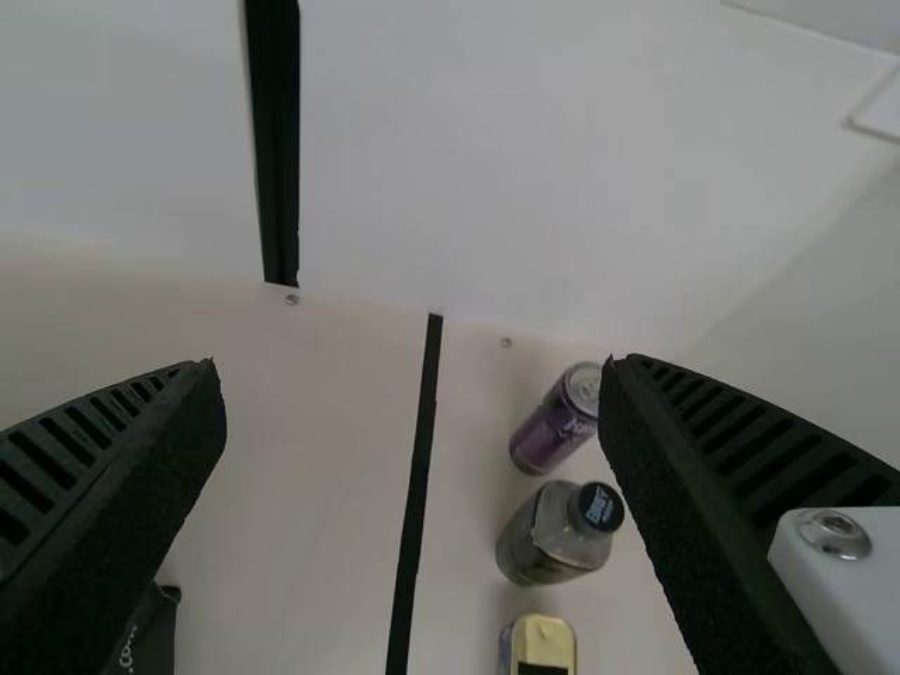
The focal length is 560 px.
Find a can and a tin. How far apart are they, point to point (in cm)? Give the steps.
Can: pixel (558, 418), depth ~ 48.9 cm
Tin: pixel (542, 644), depth ~ 45.5 cm
Gap across the image ~ 18.5 cm
Depth gap = 48.9 - 45.5 = 3.4 cm
Straight-line distance = sqrt(gap across the image**2 + depth gap**2) = sqrt(18.5**2 + 3.4**2) = 18.8 cm
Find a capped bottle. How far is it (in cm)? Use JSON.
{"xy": [556, 536], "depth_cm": 42.4}
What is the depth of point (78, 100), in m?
0.457
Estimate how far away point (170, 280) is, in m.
0.612
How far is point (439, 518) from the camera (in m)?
0.539
